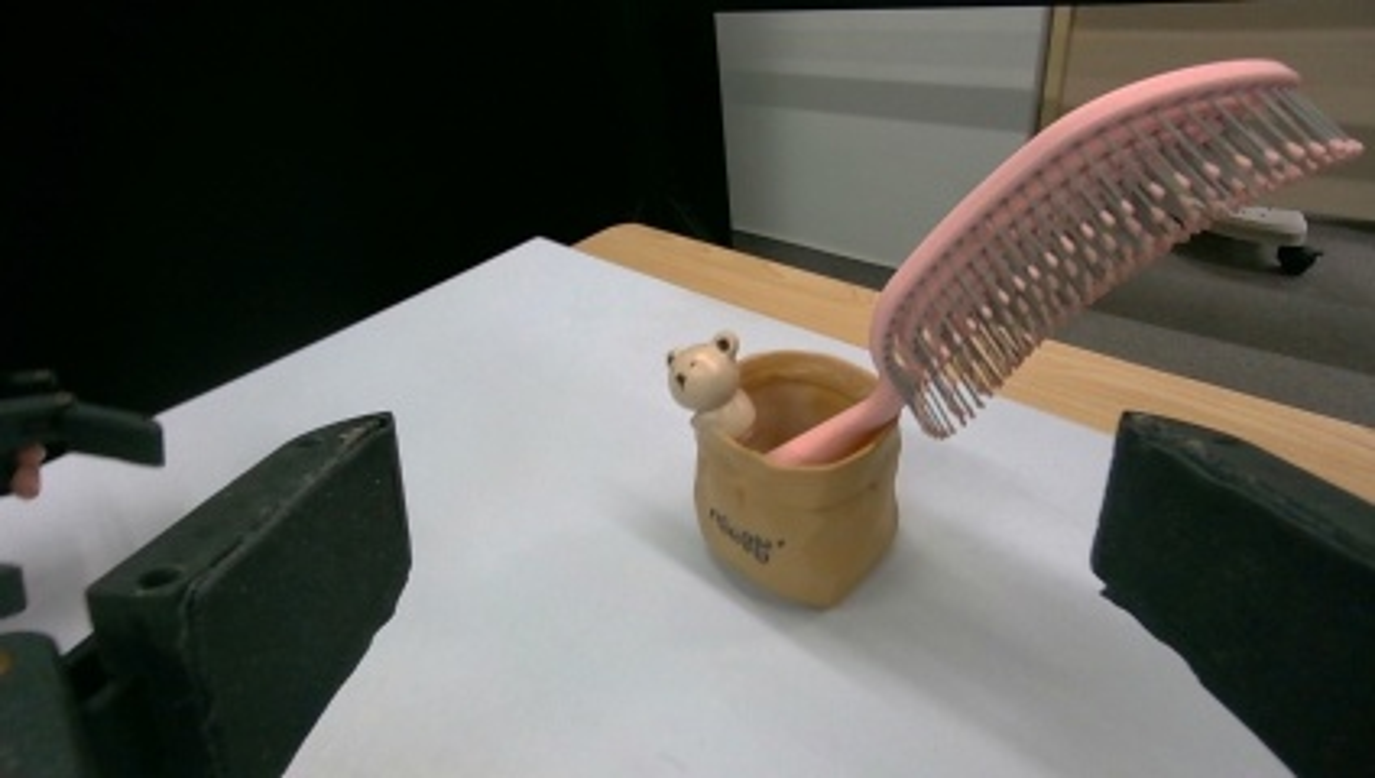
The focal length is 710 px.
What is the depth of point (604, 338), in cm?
48.0
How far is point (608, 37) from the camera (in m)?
1.45
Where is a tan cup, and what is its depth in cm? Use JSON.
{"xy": [802, 500], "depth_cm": 24.2}
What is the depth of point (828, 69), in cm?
144.0
